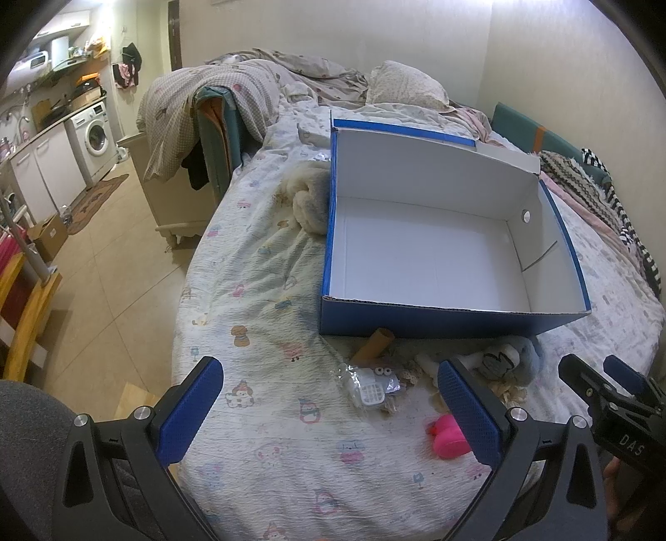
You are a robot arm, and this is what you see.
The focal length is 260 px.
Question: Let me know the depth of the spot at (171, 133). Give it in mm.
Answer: 466 millimeters.

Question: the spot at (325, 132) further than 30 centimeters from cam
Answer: Yep.

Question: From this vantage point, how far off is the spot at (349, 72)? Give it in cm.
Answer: 114.7 centimeters.

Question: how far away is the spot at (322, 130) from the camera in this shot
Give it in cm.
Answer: 63.3 centimeters.

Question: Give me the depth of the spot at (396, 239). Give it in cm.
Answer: 35.4 centimeters.

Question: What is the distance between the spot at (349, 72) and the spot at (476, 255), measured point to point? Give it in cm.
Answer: 145.8 centimeters.

